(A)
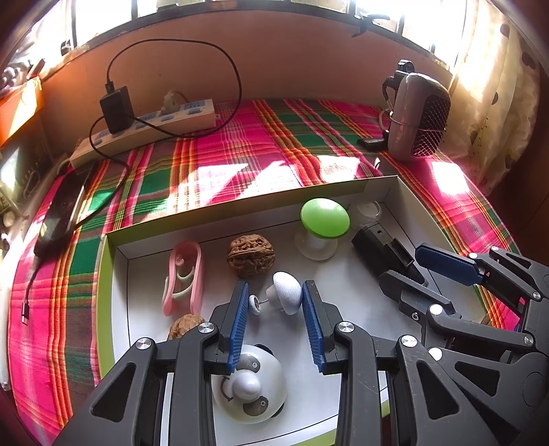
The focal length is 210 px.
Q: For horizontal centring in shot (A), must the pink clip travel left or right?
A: right
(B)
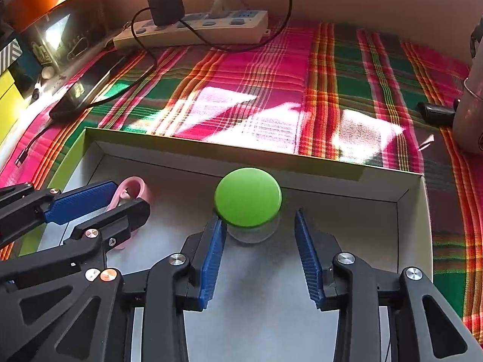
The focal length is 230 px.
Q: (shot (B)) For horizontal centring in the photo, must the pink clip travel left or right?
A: right
